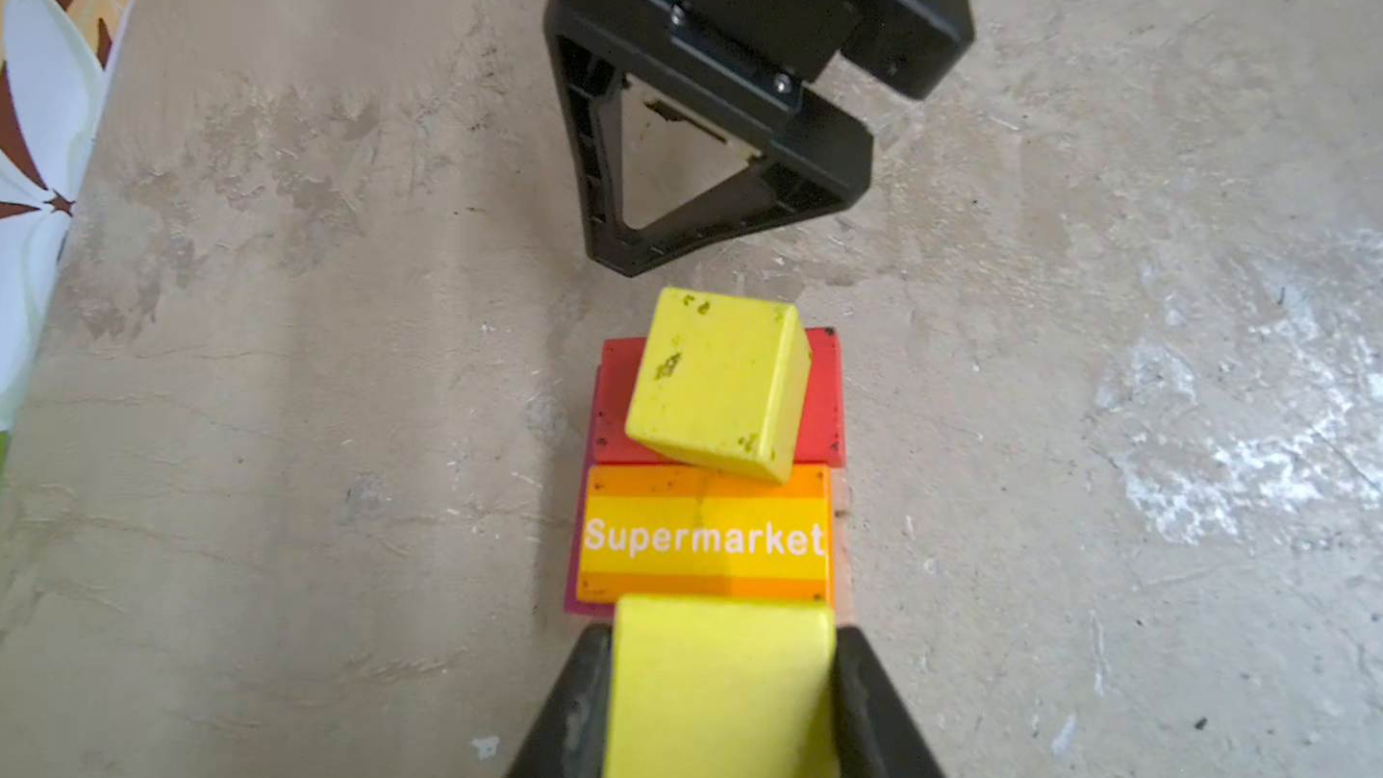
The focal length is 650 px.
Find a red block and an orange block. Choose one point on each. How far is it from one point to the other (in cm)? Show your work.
Red block: pixel (823, 410), depth ~ 14.6 cm
Orange block: pixel (682, 530), depth ~ 14.4 cm
Offset across the image ~ 4.0 cm
Depth offset = 14.6 - 14.4 = 0.2 cm
Total distance = sqrt(offset across the image**2 + depth offset**2) = sqrt(4.0**2 + 0.2**2) = 4.0 cm
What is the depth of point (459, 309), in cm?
23.8
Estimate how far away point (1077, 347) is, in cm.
18.0
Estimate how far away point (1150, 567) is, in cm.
15.8
